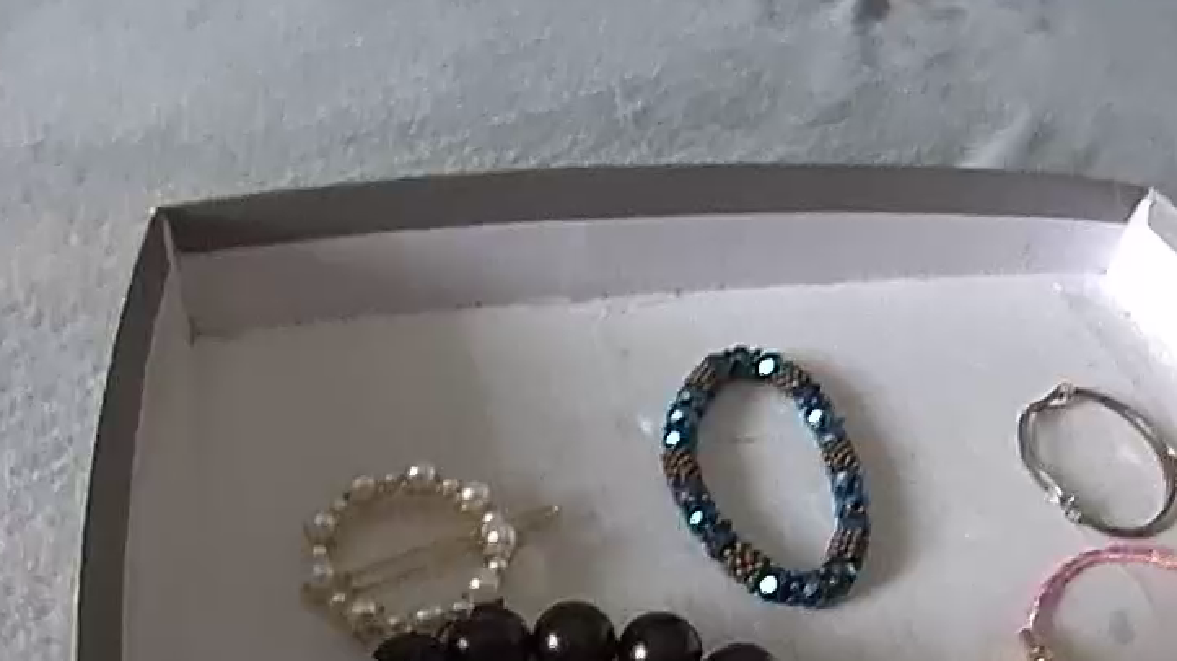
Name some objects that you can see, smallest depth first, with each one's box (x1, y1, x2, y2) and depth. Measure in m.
pearl bracelet: [303, 461, 521, 645]; 0.178 m
blue beaded bracelet: [661, 347, 869, 607]; 0.194 m

